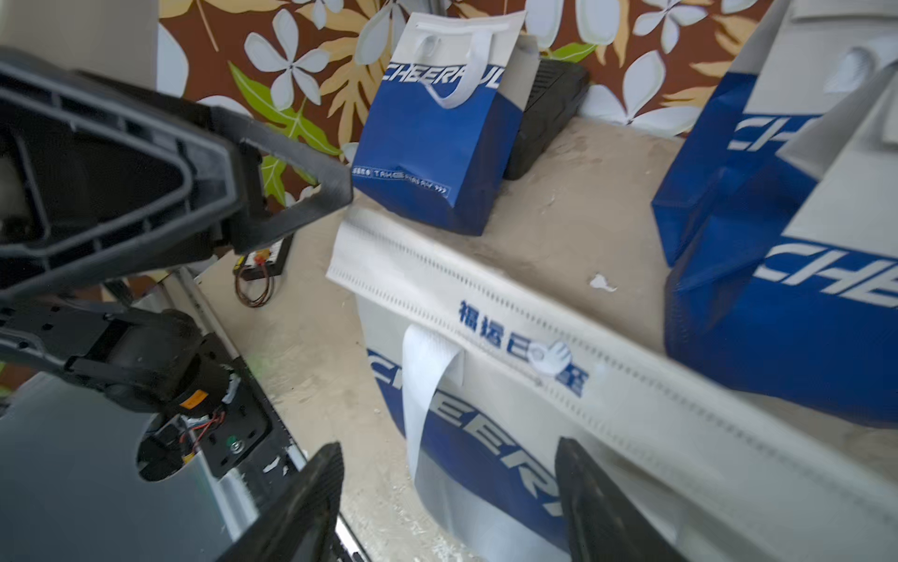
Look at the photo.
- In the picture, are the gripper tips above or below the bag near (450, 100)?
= below
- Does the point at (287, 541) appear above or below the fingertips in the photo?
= below
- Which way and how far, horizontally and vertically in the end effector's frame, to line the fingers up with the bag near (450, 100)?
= right by 0.1 cm and up by 10.0 cm
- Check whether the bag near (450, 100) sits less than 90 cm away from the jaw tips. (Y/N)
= Y
